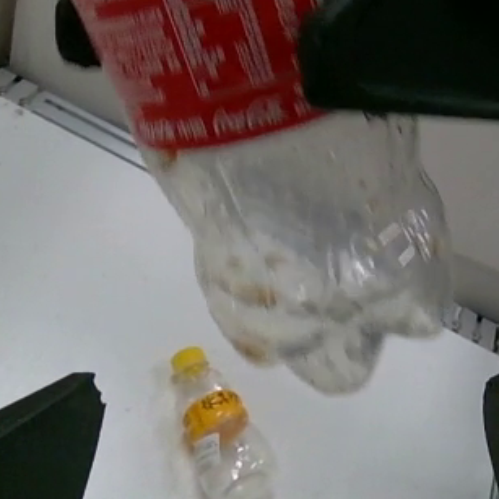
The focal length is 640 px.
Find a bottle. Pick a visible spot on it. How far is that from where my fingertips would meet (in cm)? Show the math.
Where the fingertips would meet: pixel (290, 385), depth ~ 14.9 cm
Bottle: pixel (225, 444), depth ~ 58.2 cm
Forward = object depth - fingertip depth = 58.2 - 14.9 = 43.3 cm
Right of the fingertips ~ -7.6 cm
Down from the fingertips ~ 10.1 cm
Straight-line distance = sqrt(forward**2 + right**2 + down**2) = sqrt(43.3**2 + (-7.6)**2 + 10.1**2) = 45.1 cm
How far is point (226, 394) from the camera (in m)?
0.569
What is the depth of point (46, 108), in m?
0.762
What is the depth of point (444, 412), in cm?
71.2
